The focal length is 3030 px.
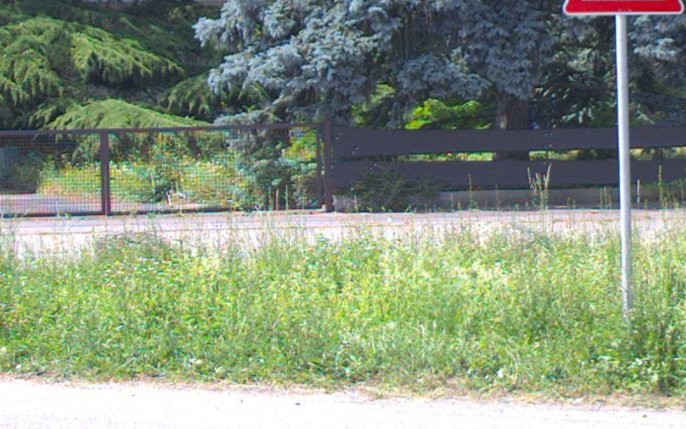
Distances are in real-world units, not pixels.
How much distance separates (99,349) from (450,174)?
1735 centimetres

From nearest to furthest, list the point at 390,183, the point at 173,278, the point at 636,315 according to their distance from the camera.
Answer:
the point at 636,315, the point at 173,278, the point at 390,183

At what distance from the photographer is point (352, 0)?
35.9 meters

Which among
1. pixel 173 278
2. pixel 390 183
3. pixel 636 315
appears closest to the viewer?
pixel 636 315

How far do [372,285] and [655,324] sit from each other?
8.26 feet

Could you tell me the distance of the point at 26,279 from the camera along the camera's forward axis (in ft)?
63.9

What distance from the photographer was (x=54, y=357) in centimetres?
1842

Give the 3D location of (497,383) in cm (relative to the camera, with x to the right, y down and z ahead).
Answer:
(86, 94, 1712)

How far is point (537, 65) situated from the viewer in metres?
35.3

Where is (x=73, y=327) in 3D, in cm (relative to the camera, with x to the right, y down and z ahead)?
(-167, 70, 1894)

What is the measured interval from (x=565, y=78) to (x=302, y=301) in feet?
56.9

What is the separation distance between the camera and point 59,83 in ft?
179

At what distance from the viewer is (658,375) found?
55.0 ft

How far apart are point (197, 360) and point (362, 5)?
1816 centimetres

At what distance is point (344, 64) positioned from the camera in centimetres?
3512

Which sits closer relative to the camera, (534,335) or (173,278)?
(534,335)

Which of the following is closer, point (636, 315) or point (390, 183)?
point (636, 315)

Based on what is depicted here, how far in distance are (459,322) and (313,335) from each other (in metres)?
0.94

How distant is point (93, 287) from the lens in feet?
63.2

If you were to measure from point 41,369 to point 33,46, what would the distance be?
35.7 metres

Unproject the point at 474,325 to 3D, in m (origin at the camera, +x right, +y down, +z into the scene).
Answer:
(0.79, 0.67, 18.34)

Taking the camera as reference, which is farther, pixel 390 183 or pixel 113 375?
pixel 390 183

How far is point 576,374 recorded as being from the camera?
55.7 feet
